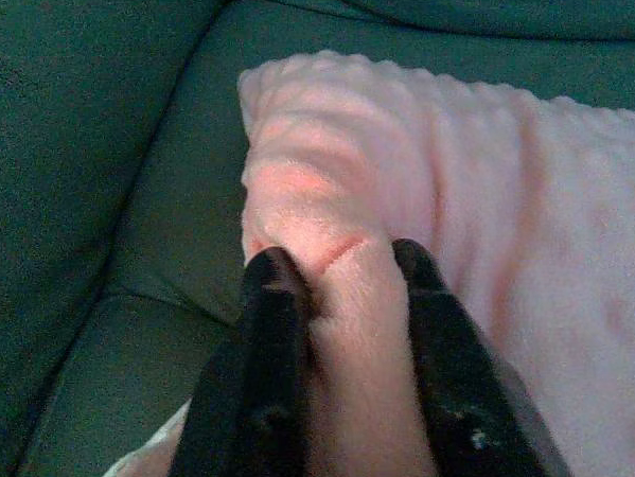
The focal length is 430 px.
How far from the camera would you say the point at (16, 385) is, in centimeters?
Somewhere near 18.2 centimeters.
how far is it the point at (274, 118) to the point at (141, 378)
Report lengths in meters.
roughly 0.147 meters
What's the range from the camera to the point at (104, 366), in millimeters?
The camera is 211 millimeters from the point at (104, 366).
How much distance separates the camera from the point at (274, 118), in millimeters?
127 millimeters from the camera.
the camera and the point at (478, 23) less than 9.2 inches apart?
no
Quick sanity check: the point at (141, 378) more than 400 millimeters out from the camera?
no
